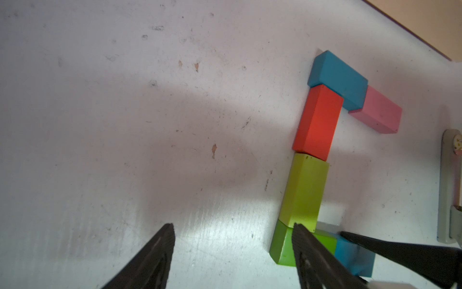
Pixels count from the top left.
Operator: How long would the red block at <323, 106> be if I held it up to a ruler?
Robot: About 5.9 centimeters.
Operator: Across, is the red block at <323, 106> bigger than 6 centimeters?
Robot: No
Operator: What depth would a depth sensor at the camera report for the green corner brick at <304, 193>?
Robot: 13.8 centimeters or so.
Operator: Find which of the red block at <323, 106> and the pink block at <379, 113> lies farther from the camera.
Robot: It's the pink block.
